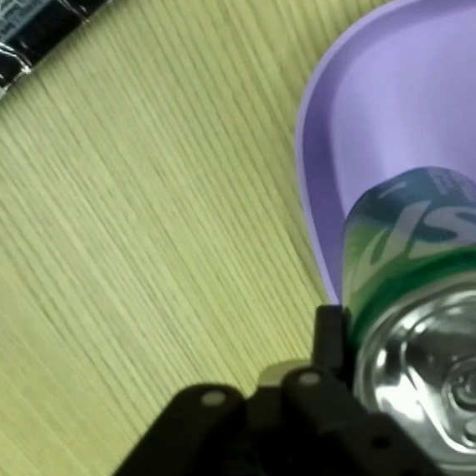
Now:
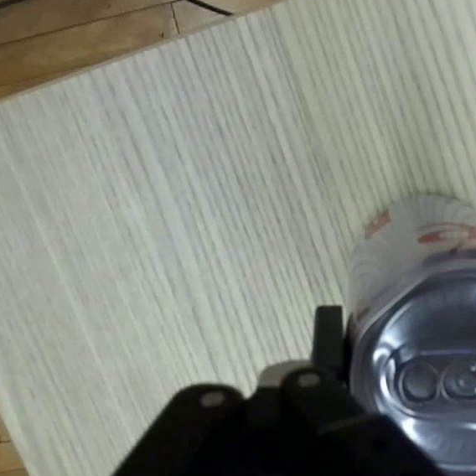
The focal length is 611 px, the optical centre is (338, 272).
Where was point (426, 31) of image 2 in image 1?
out of view
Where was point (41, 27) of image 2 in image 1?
out of view
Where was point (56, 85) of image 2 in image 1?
out of view
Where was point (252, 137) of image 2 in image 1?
out of view
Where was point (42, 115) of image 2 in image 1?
out of view
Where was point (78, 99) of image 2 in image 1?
out of view
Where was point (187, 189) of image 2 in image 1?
out of view
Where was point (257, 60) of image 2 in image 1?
out of view
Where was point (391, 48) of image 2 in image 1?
out of view
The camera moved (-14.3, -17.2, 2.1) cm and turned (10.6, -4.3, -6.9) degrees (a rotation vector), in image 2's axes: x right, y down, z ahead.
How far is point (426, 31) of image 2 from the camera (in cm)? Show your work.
Match in image 1: out of view, so can't triangulate
Depth by eye ≈ 21.7 cm
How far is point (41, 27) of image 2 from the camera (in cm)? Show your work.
Match in image 1: out of view, so can't triangulate
Depth by eye ≈ 91.9 cm
